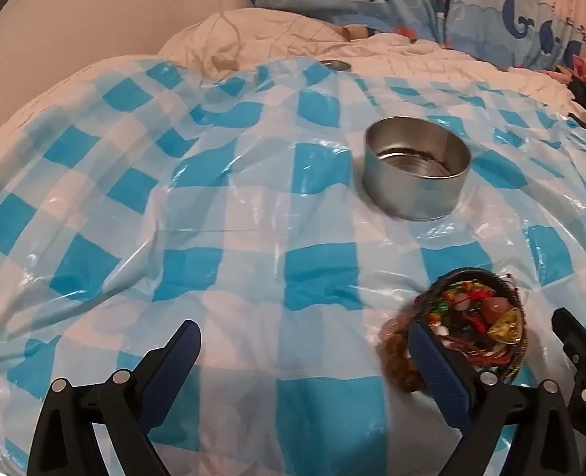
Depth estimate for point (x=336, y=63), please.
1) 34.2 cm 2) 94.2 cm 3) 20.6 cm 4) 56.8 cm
4
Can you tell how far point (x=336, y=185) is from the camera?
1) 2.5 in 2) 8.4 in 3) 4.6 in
2
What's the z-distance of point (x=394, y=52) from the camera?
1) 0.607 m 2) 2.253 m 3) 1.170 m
1
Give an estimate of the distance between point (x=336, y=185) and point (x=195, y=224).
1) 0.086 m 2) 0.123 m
2
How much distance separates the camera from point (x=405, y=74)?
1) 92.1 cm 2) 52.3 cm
2
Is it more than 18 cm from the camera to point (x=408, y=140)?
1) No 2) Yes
2
